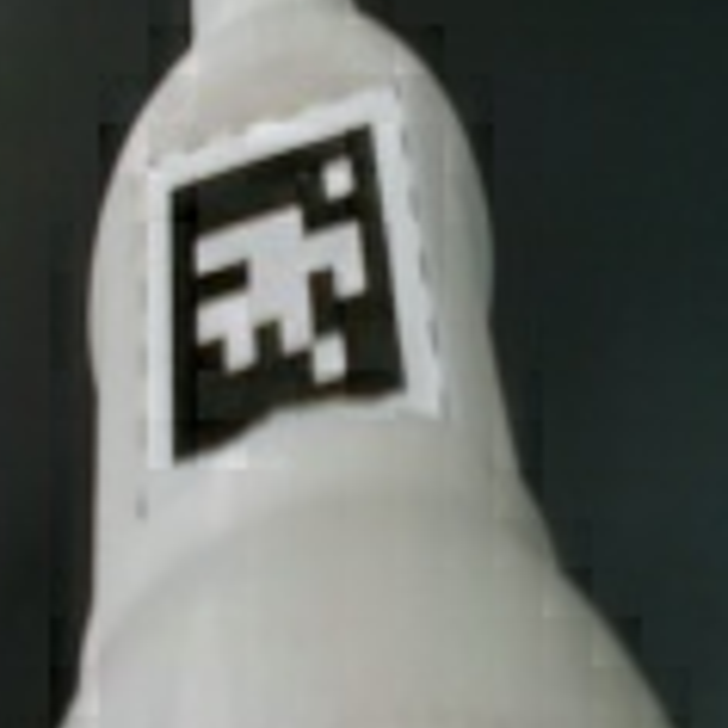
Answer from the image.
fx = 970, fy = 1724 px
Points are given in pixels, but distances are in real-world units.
Measured point to point, the point at (638,64) and the point at (644,237) are 2cm apart.
The z-distance from the camera to the point at (644,237) is 22cm.
Going straight from the point at (539,391) to the point at (27,151) covers 12cm.
The 3D distance between the point at (644,163) and the point at (120,27) comes to 12cm.
The photo places the point at (539,391) at a depth of 22cm.
Along the camera's viewing axis, the point at (27,151) is 22cm out.
Measured from the camera, the point at (644,163) is 22cm away.
The z-distance from the camera to the point at (46,404) is 22cm.
